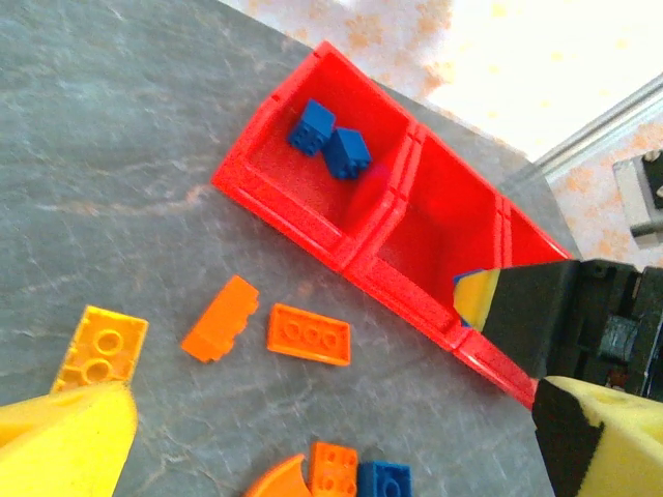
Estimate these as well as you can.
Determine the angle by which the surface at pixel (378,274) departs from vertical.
44°
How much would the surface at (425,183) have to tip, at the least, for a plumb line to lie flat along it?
2°
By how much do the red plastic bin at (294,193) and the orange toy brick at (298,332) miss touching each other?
35 mm
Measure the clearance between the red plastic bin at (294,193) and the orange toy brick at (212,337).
58 mm
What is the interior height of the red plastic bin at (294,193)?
76 mm
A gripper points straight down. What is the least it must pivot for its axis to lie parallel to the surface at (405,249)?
90°
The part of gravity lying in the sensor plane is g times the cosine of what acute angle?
44°
